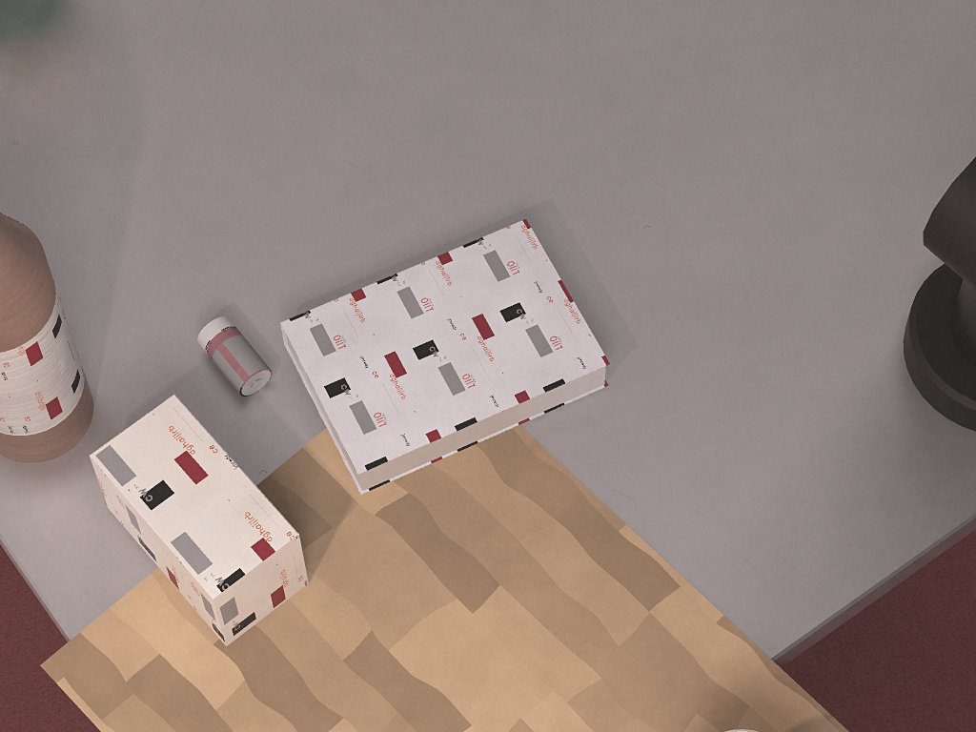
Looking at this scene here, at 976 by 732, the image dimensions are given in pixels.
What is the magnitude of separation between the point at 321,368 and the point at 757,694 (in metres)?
0.349

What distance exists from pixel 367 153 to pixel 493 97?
0.099 metres

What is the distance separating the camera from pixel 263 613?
1.538m

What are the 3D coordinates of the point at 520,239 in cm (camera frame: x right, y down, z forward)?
(2.2, -8.4, 163.7)

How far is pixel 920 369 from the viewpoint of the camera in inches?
62.73

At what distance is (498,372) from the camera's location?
5.216ft

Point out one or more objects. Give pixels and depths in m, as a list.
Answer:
- book (444,355): 1.596 m
- battery (234,355): 1.605 m

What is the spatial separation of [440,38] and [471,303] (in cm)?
24.0

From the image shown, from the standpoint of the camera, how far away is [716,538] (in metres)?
1.568

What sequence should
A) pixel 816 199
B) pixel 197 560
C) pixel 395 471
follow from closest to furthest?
1. pixel 197 560
2. pixel 395 471
3. pixel 816 199

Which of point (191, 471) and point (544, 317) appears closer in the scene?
point (191, 471)

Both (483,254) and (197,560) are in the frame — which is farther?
(483,254)

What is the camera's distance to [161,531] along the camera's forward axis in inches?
58.56

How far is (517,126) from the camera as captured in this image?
171.8cm

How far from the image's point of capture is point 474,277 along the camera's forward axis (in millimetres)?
1623

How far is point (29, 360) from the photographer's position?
148.7 cm

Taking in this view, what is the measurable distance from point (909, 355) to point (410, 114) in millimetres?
390

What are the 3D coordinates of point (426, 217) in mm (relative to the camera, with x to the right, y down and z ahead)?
(-42, -102, 1683)
